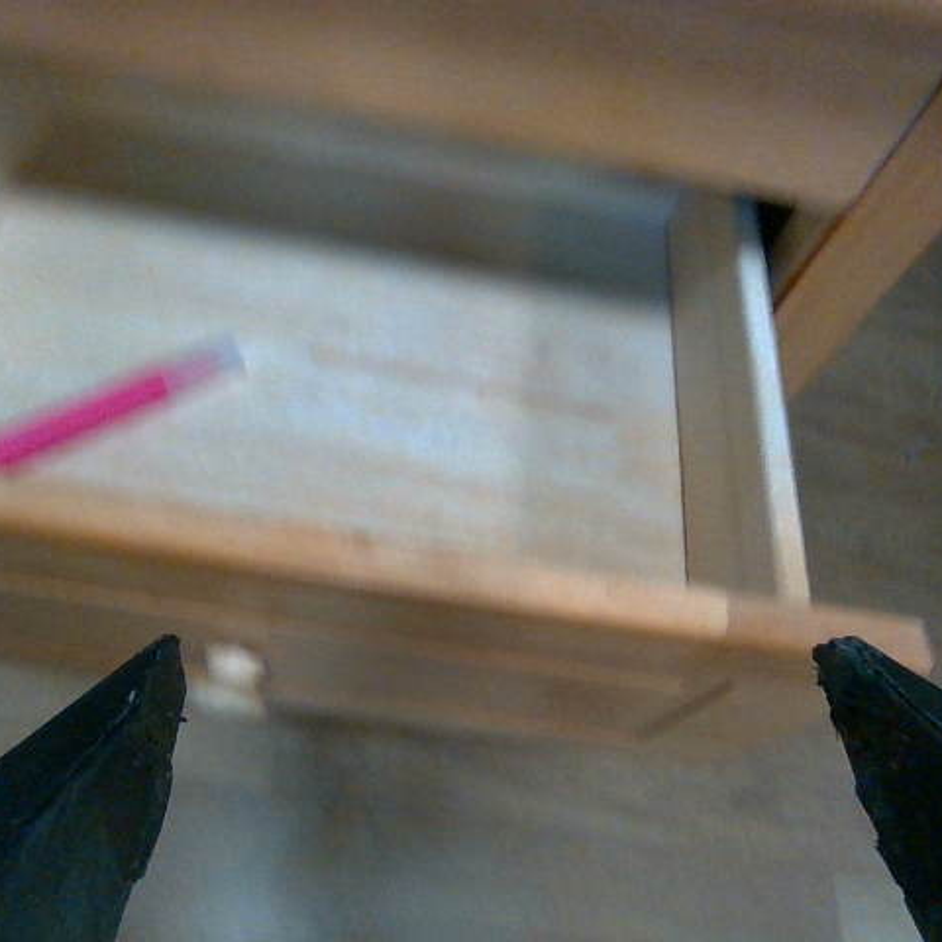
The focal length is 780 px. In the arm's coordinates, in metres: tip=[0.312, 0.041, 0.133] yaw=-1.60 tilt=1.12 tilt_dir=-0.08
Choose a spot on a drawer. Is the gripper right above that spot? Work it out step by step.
Drawer: pixel (487, 495)
Going straight down, the gripper lands at: (388, 865)
Error right in the picture ≈ 0.035 m
Error up in the picture ≈ 0.137 m
Picture right, in the arm's axes = (cos(yaw), sin(yaw)) = (cos(-1.60), sin(-1.60)) = (-0.029, -1.000)
Picture up, in the arm's axes = (-sin(yaw), cos(yaw)) = (1.000, -0.029)
Move = error right × picture right + error up × picture up = 0.035 × (-0.029, -1.000) + 0.137 × (1.000, -0.029) = (0.136, -0.039) m
New position = tip + move = (0.312, 0.041) + (0.136, -0.039) = (0.448, 0.002) m
Distance to move = √(0.136² + (-0.039)²) = 0.141 m
Lined up (within 0.02 m)? 0.141 ≥ 0.02, so no
